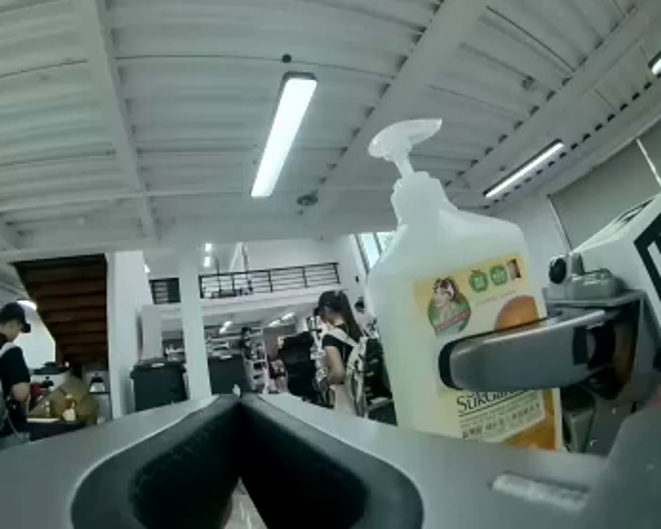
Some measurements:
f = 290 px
> Point to the labelled bottle, then give the depth in metres.
<452, 311>, 0.2 m
